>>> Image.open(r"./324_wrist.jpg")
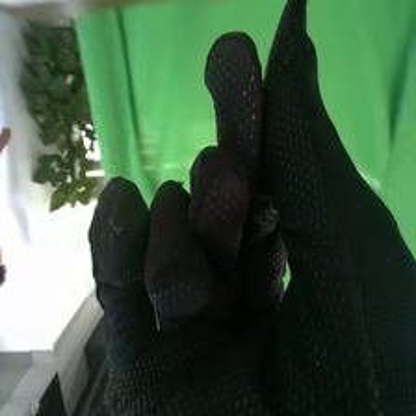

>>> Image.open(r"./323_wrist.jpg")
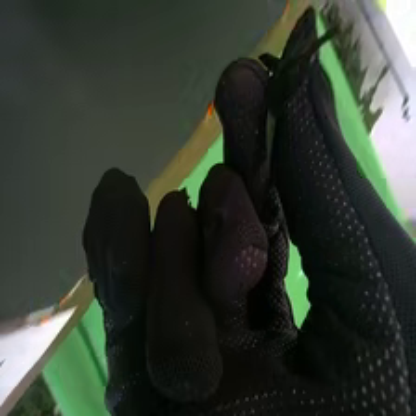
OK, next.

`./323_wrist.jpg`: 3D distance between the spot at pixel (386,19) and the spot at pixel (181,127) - 2.8 metres
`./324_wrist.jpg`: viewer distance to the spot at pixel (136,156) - 1.2 metres
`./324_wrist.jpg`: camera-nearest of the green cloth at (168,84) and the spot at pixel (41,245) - the green cloth at (168,84)
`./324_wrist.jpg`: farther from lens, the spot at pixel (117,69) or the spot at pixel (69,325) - the spot at pixel (69,325)
